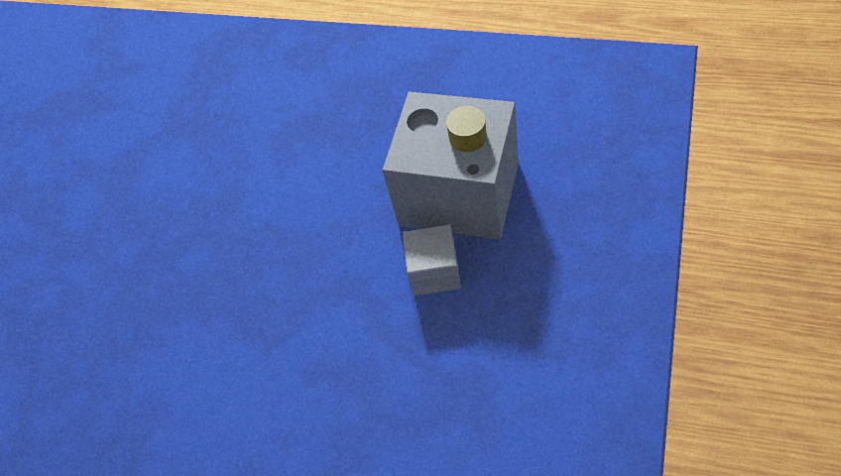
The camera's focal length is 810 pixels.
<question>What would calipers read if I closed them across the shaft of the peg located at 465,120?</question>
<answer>Roughly 2.5cm.</answer>
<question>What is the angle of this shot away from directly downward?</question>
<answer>Roughly 33°.</answer>
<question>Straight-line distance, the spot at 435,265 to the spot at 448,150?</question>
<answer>Roughly 7.6cm.</answer>
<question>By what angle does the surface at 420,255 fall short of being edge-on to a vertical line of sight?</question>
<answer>Roughly 90°.</answer>
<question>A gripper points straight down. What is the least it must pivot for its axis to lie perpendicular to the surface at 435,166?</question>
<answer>Roughly 0°.</answer>
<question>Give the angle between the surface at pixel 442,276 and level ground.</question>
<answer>Roughly 90°.</answer>
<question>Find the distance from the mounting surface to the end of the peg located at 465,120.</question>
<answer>Roughly 1.7cm.</answer>
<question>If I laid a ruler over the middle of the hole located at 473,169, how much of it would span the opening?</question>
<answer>Roughly 0.8cm.</answer>
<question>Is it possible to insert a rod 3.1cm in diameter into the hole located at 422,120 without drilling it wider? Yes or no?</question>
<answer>No.</answer>
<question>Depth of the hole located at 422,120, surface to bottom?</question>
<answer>Roughly 0.7cm.</answer>
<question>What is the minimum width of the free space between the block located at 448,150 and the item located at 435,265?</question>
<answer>Roughly 1.2cm.</answer>
